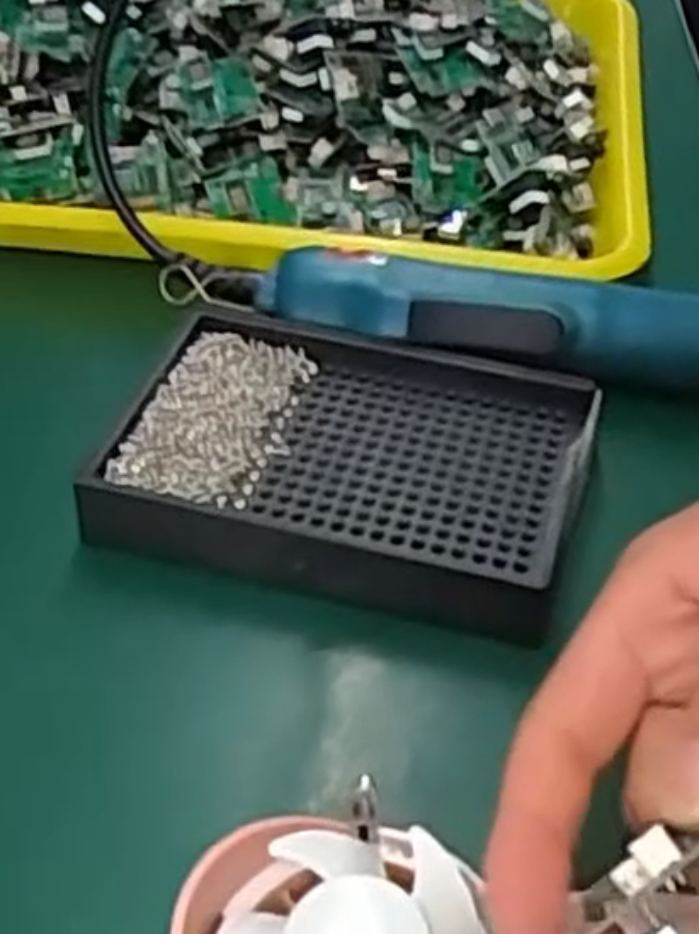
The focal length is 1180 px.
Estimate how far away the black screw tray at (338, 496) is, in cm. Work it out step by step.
Edges: (125, 416), (575, 519)
Physical span ≈ 14.0 cm
Apparent span = √((575 - 125)² + (519 - 416)²) = 462 px
Distance = focal length · physical span / apparent span = 1180 · 14.0 / 462 = 35.8 cm
